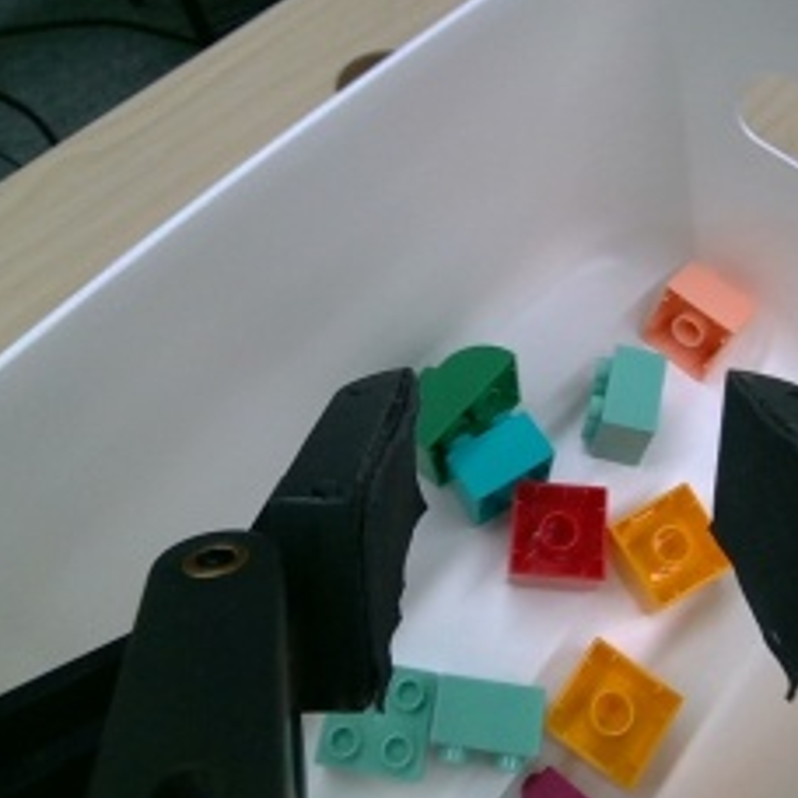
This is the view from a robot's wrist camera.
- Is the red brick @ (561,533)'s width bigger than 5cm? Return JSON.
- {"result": false}
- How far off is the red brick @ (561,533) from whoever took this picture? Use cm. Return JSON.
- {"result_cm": 25.4}
